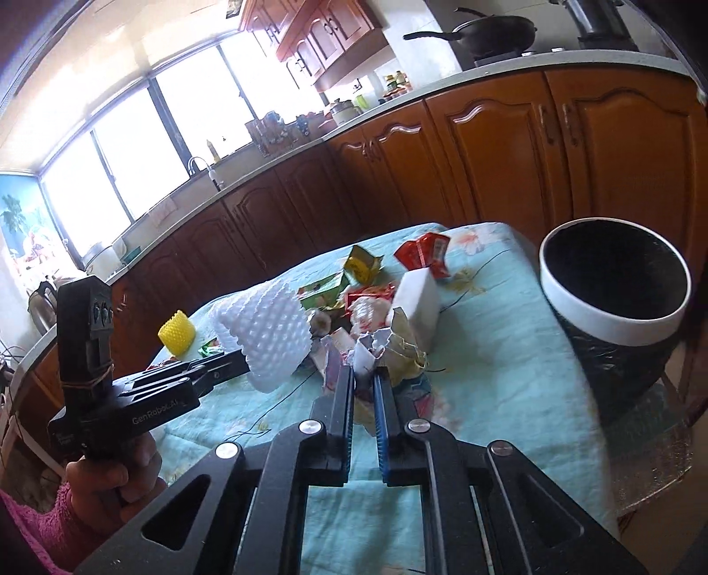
> Of point (288, 419) and point (562, 332), which one is farther from the camera?
[A] point (562, 332)
[B] point (288, 419)
B
> Tell me the distance from the viewpoint to point (321, 233).
[A] 35.6 centimetres
[B] 163.6 centimetres
[C] 76.3 centimetres
B
> distance point (288, 419) and point (562, 332)
[A] 14.2 centimetres
[B] 53.7 centimetres
[C] 27.6 centimetres
C
> does point (239, 155) exceed 230 centimetres in distance from the camera
[A] No
[B] Yes
A
> dist point (355, 252) to point (489, 398)?
[A] 46.5 centimetres
[B] 26.7 centimetres
B
> Looking at this photo, what's the depth of point (412, 469)?
[A] 6.3 centimetres
[B] 12.4 centimetres
A
> Could you estimate how far point (489, 398) is from the camera?
[A] 8.8 centimetres
[B] 18.5 centimetres
[C] 4.2 centimetres
[D] 2.0 centimetres
B
> If you measured straight from point (412, 469) to point (239, 155) with a ruler, what would you get?
[A] 111.6 centimetres
[B] 395.5 centimetres
[C] 210.1 centimetres
C
